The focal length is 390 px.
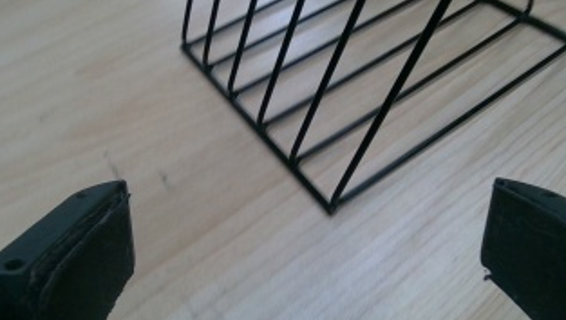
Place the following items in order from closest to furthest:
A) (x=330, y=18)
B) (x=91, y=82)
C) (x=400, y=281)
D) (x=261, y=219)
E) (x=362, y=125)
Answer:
(x=400, y=281) < (x=261, y=219) < (x=362, y=125) < (x=91, y=82) < (x=330, y=18)

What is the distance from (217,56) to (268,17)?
52 mm

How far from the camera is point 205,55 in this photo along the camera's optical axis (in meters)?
0.254

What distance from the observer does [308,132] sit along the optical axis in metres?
0.219

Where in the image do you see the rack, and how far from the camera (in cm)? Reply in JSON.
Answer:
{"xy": [333, 205], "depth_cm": 18.7}

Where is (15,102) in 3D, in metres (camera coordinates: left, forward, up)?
(0.176, 0.250, 0.038)

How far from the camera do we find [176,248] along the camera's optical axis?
18.3 centimetres

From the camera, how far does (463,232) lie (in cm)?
18.0

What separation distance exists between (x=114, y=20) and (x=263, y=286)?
0.236m

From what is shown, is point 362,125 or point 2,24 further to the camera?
point 2,24

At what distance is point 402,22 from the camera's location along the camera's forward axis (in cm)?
27.1

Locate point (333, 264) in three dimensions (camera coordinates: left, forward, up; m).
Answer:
(-0.022, 0.174, -0.047)

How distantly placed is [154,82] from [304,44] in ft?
0.332

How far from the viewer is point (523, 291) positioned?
8.2 cm

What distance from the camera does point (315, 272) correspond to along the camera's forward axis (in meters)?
0.172

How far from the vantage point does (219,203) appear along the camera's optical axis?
0.196 m

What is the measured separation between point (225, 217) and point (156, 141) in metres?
0.066

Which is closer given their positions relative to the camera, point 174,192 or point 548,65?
point 174,192
